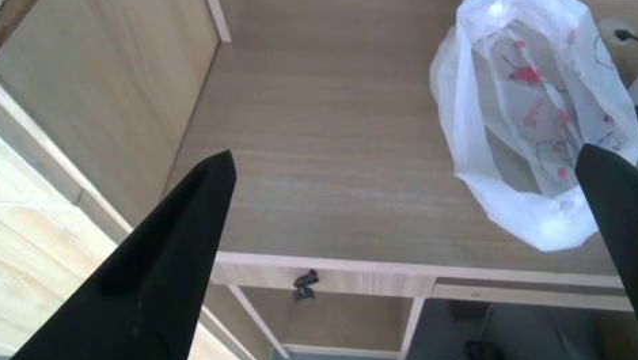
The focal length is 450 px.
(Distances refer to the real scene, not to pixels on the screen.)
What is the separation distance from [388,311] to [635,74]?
2.229ft

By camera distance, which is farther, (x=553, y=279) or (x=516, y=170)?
(x=516, y=170)

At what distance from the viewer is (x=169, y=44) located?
515 mm

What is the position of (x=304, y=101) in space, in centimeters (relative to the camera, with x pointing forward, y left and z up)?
(58.6, 1.6, 10.1)

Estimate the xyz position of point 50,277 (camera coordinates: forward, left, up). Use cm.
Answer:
(55.2, 30.8, -11.4)

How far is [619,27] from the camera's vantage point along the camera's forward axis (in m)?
0.61

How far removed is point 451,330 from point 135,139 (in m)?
0.90

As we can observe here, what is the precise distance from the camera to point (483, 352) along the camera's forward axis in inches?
40.71

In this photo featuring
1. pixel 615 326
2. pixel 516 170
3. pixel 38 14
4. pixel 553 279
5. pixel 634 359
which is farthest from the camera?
pixel 615 326

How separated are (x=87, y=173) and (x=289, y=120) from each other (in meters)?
0.25

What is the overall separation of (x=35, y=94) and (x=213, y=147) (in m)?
0.23

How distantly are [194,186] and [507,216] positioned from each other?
1.170 feet

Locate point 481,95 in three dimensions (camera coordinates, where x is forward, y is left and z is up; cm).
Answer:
(55.2, -20.5, 10.6)

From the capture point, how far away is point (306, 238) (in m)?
0.47

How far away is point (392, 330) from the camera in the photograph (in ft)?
3.25

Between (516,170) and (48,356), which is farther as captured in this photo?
(516,170)

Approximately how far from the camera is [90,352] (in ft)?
0.25

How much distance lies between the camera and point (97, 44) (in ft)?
1.29

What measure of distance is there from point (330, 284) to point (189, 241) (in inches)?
18.29

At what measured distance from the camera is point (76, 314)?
79mm

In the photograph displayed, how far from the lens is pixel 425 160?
519mm

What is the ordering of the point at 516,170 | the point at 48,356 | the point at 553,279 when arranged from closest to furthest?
the point at 48,356 < the point at 553,279 < the point at 516,170

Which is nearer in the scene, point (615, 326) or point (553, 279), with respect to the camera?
point (553, 279)
